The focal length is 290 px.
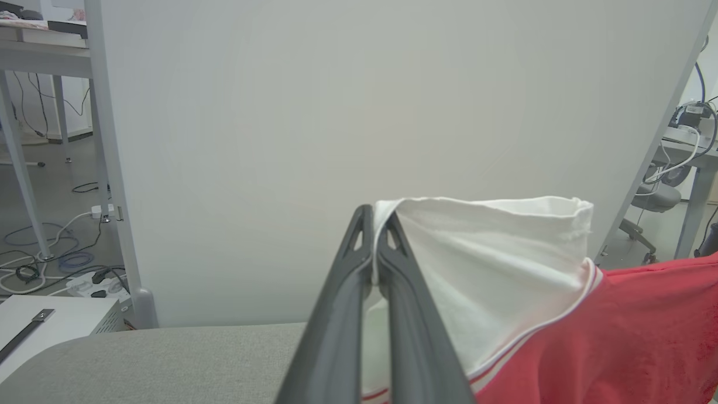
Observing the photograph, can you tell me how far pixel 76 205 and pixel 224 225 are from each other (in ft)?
4.716

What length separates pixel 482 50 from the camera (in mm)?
527

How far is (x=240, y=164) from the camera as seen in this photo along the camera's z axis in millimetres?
572

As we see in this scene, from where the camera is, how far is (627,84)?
1.900 ft

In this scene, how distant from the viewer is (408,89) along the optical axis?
0.544 m

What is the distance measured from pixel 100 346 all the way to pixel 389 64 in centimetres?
65.5

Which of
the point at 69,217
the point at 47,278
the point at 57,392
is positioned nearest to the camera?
the point at 57,392

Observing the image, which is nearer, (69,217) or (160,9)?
(160,9)

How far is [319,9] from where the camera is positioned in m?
0.473

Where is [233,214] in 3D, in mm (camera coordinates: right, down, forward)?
(-270, 26, 616)

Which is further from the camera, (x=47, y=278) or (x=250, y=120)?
(x=47, y=278)

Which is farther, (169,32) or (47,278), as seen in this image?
(47,278)

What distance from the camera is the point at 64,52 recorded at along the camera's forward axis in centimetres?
46.2

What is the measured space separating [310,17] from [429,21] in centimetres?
21.0

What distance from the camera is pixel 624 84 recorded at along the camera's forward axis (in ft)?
1.899

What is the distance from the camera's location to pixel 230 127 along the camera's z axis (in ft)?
1.771

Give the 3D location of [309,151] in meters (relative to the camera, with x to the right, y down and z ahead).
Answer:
(-0.099, -0.102, 0.576)

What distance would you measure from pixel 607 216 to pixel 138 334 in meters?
1.053

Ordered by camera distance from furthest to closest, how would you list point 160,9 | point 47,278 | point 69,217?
point 69,217 → point 47,278 → point 160,9

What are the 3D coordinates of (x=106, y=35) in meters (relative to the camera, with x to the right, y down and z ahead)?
(-0.422, -0.278, 0.453)

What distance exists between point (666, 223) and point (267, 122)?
2862 millimetres

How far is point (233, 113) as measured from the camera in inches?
20.88

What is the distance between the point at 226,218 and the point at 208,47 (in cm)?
33.1
